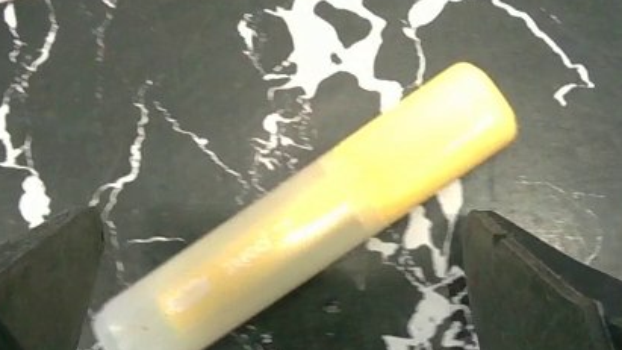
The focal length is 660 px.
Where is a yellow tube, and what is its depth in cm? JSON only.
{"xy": [445, 129], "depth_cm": 16.2}
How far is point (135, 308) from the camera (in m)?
0.166
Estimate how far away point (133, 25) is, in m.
0.192
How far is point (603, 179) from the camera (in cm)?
17.0
